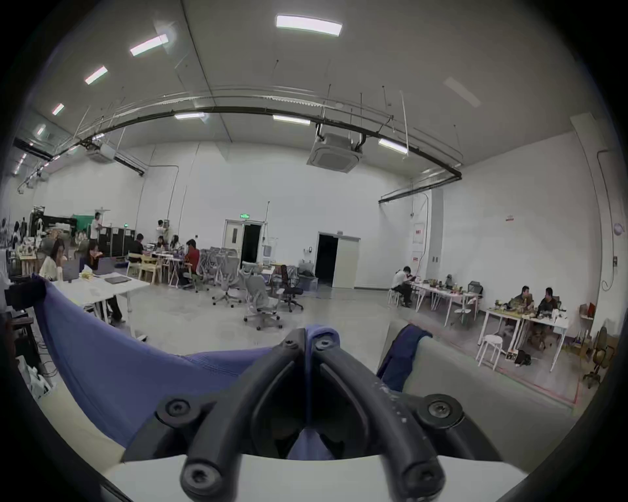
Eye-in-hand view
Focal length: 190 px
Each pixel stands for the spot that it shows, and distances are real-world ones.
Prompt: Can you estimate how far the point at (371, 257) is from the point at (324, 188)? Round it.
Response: 347 cm

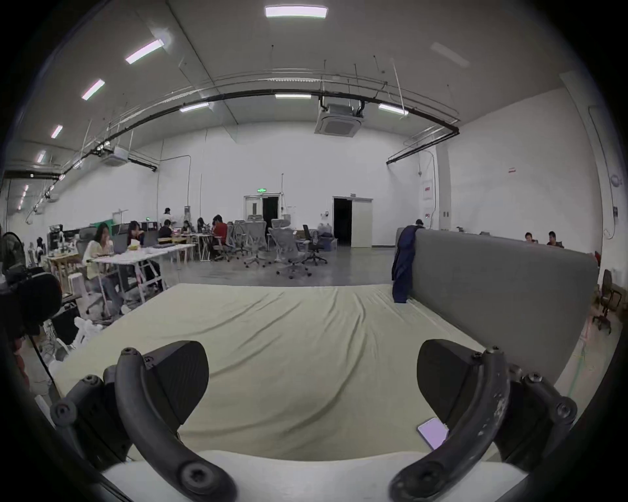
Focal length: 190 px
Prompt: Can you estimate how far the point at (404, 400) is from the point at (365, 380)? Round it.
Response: 16 cm

